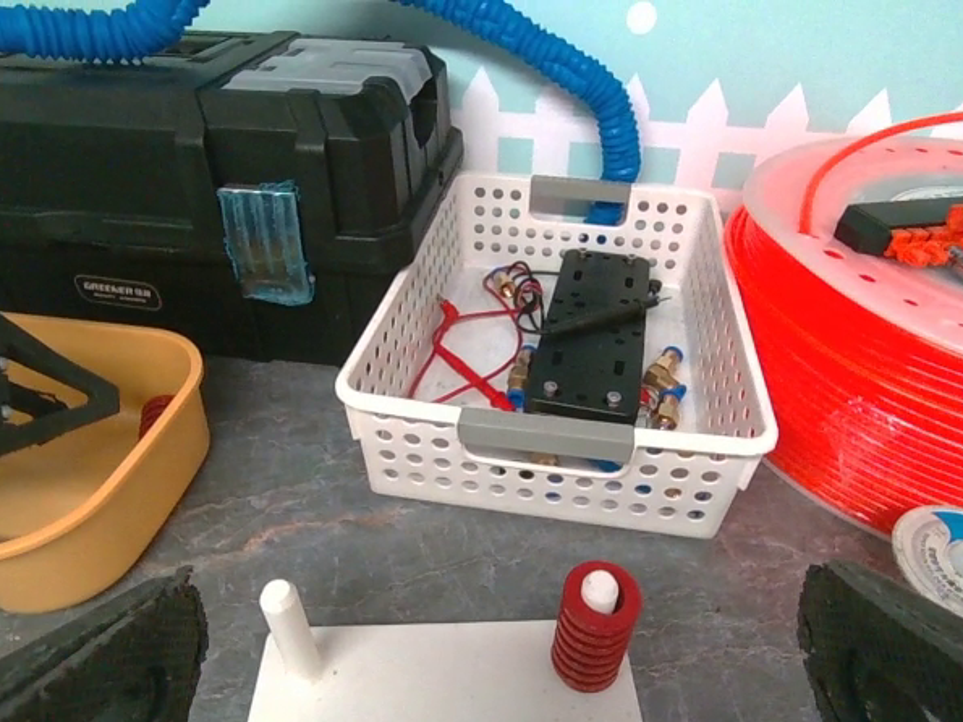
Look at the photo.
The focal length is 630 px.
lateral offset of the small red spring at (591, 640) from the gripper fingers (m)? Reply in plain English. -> The lateral shift required before the jaws line up with the small red spring at (591, 640) is 0.039 m to the right.
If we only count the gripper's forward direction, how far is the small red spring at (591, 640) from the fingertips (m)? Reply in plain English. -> Along the tool axis, the small red spring at (591, 640) sits beyond the tool tip by 0.095 m.
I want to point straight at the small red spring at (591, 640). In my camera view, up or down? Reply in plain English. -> To be aimed dead at the small red spring at (591, 640), I should move in my camera view down.
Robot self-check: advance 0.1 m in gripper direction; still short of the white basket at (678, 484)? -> yes
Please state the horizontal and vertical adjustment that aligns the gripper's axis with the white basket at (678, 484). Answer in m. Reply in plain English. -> The in-plane displacement from the gripper axis to the white basket at (678, 484) amounts to 0.093 m to the right and 0.106 m down.
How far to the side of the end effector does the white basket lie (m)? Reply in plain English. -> The off-center distance of the white basket from the gripper centerline is 0.093 m to the right.
